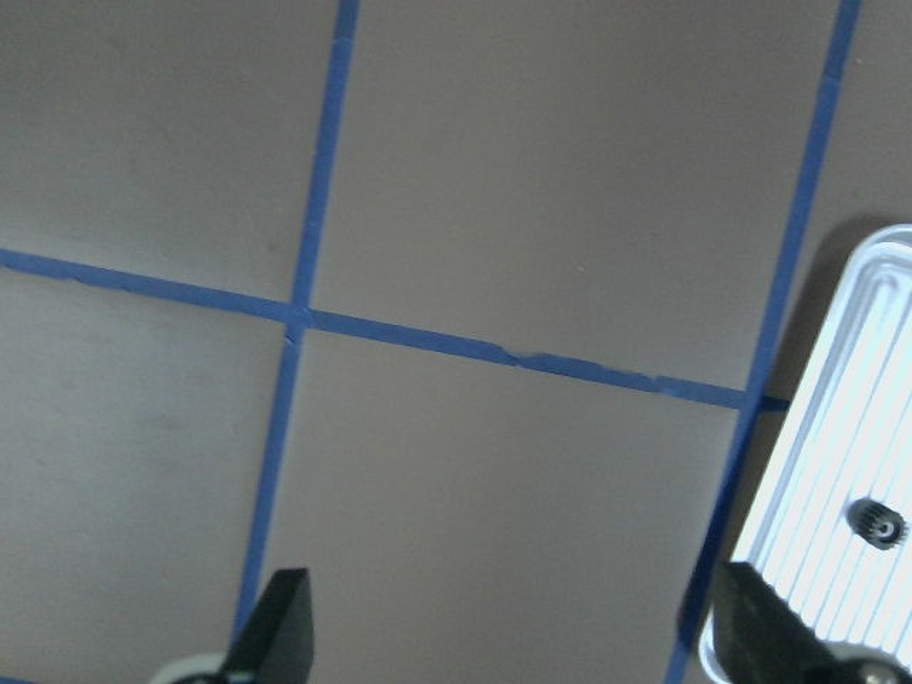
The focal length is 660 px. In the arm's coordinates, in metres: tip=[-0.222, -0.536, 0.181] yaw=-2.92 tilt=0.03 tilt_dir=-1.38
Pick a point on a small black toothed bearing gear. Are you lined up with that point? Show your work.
Small black toothed bearing gear: at (875, 523)
Going straight down, the gripper lands at: (482, 422)
Gap right in the picture ≈ 0.202 m
Gap up in the picture ≈ -0.056 m
Picture right, in the arm's axes = (cos(yaw), sin(yaw)) = (cos(-2.92), sin(-2.92)) = (-0.976, -0.220)
Picture up, in the arm's axes = (-sin(yaw), cos(yaw)) = (0.220, -0.976)
Move = gap right × picture right + gap up × picture up = 0.202 × (-0.976, -0.220) + (-0.056) × (0.220, -0.976) = (-0.209, 0.010) m
Target = tip + move = (-0.222, -0.536) + (-0.209, 0.010) = (-0.431, -0.526) m
Distance to move = √((-0.209)² + 0.010²) = 0.209 m
Lined up (within 0.02 m)? 0.209 ≥ 0.02, so no
